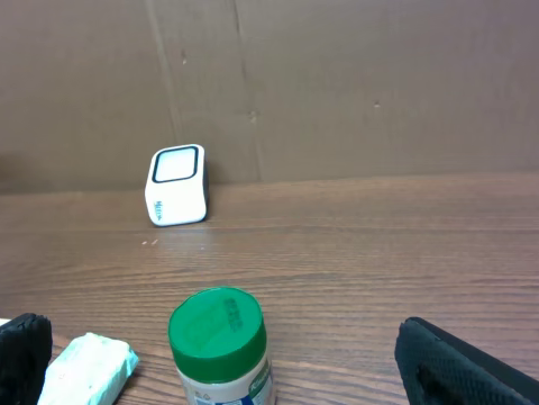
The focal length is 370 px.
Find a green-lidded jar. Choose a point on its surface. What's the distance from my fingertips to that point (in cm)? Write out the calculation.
Where the fingertips would meet: pixel (224, 334), depth ~ 9.5 cm
Green-lidded jar: pixel (217, 325), depth ~ 24.1 cm
Forward = object depth - fingertip depth = 24.1 - 9.5 = 14.6 cm
Right of the fingertips ~ -0.5 cm
Down from the fingertips ~ 4.8 cm
Total distance = sqrt(forward**2 + right**2 + down**2) = sqrt(14.6**2 + (-0.5)**2 + 4.8**2) = 15.4 cm
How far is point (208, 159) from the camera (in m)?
0.667
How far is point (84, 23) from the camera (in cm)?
62.2
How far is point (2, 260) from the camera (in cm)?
55.4
